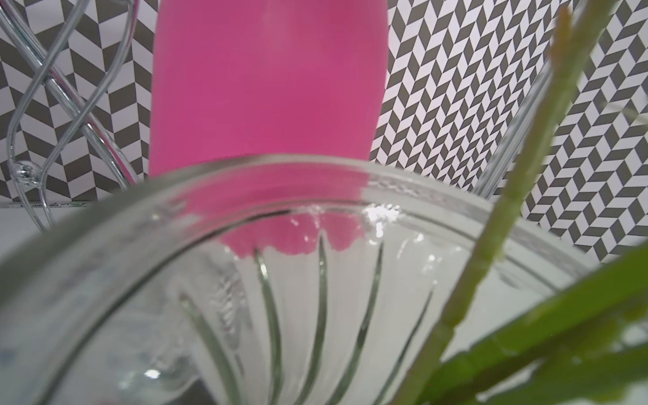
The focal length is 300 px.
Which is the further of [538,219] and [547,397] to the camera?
[538,219]

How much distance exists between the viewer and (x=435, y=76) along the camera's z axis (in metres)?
0.487

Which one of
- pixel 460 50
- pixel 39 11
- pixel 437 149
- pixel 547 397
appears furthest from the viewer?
pixel 437 149

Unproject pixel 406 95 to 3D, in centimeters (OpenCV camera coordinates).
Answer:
(12.9, -15.7, 47.8)

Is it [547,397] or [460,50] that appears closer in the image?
[547,397]

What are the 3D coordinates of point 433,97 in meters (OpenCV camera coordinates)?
(0.181, -0.163, 0.511)

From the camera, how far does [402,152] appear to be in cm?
55.0

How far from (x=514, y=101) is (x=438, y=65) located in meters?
0.260

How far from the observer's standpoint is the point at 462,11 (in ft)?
1.458

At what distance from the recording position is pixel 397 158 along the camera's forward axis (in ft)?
1.816

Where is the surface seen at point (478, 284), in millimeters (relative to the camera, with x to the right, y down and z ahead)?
(35, 17, 69)

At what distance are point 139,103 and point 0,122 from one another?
12.2 centimetres

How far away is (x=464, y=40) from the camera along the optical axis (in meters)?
0.476

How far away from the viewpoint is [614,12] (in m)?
0.520

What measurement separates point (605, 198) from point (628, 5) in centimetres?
32.3

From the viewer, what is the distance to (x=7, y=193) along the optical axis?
0.305 m

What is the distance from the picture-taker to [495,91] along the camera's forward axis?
1.913 ft

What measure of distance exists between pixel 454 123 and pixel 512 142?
20.2 centimetres

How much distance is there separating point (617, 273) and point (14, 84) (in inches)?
16.48

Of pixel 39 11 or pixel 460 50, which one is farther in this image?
pixel 460 50

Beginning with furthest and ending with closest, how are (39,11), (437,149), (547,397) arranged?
(437,149) → (39,11) → (547,397)

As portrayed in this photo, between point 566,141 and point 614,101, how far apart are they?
9.4cm

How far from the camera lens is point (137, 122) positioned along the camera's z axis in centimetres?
33.5
